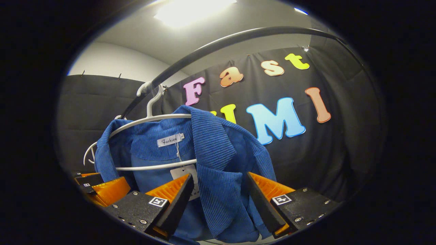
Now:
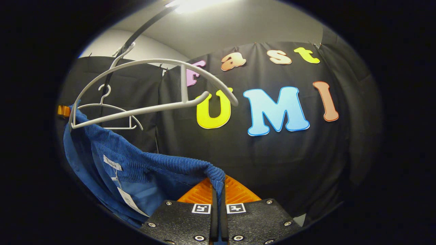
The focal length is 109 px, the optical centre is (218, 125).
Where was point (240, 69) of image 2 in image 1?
[239, 84]
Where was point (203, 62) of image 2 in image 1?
[203, 79]
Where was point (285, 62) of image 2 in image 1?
[279, 73]
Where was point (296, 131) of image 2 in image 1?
[294, 136]
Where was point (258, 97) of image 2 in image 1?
[259, 111]
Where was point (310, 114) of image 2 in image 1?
[305, 119]
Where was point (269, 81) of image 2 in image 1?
[267, 94]
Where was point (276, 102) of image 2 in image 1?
[275, 114]
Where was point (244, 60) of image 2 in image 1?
[241, 74]
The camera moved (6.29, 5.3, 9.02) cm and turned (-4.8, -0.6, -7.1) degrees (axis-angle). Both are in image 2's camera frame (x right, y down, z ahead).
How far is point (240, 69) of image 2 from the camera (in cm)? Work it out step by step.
Same point in image 1: (239, 84)
Lens distortion: too large to triangulate
Estimated depth ≈ 70.3 cm
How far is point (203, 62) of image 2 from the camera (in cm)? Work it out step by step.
Same point in image 1: (203, 79)
Lens distortion: too large to triangulate
Estimated depth ≈ 90.6 cm
